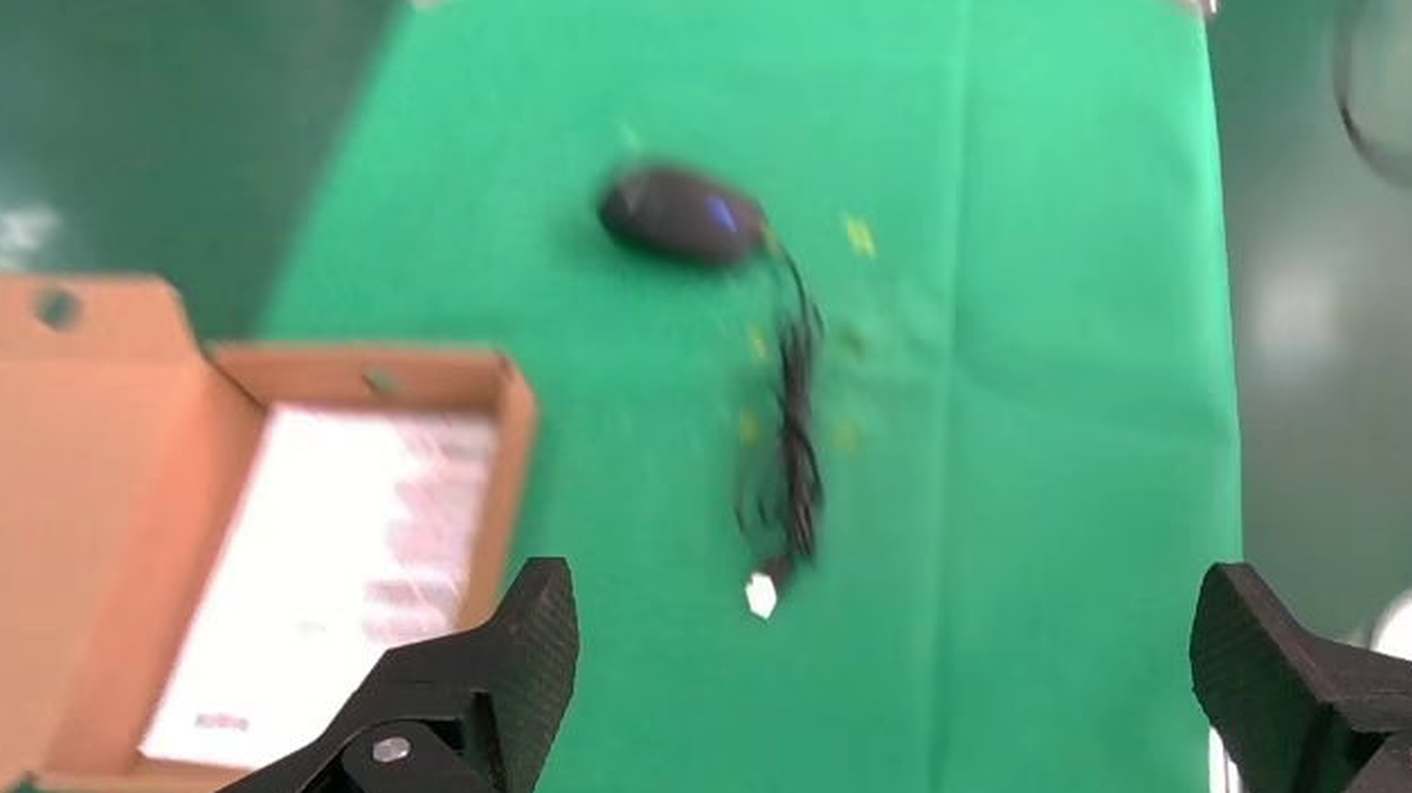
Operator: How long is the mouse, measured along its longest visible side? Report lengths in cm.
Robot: 9.8 cm.
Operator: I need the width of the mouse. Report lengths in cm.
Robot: 5.4 cm.
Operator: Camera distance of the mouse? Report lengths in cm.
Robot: 56.9 cm.
